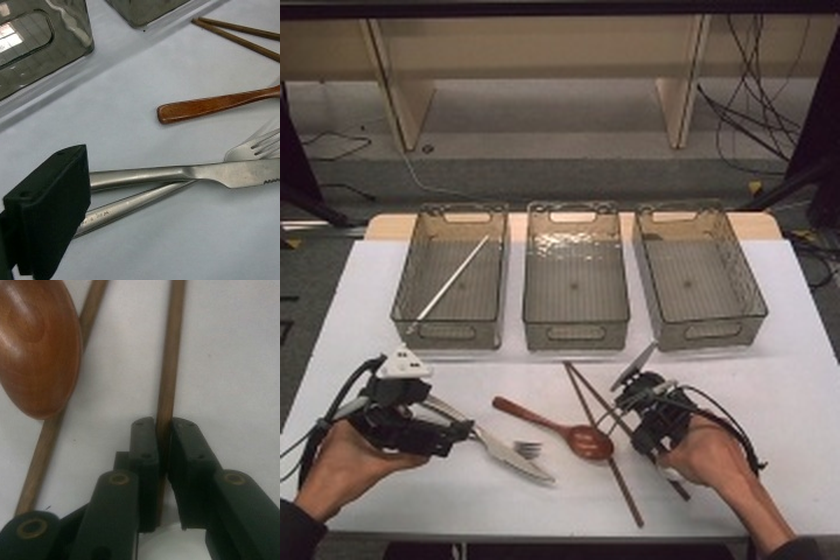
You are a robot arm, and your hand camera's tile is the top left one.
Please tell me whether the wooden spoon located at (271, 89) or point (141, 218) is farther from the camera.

The wooden spoon located at (271, 89), it's more distant.

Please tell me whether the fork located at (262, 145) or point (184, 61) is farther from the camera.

Point (184, 61), it's more distant.

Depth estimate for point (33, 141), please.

Estimated at 20.0 cm.

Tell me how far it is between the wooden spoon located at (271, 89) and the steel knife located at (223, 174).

Roughly 9.3 cm.

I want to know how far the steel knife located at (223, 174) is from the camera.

Around 17.5 cm.

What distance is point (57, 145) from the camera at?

Approximately 19.8 cm.

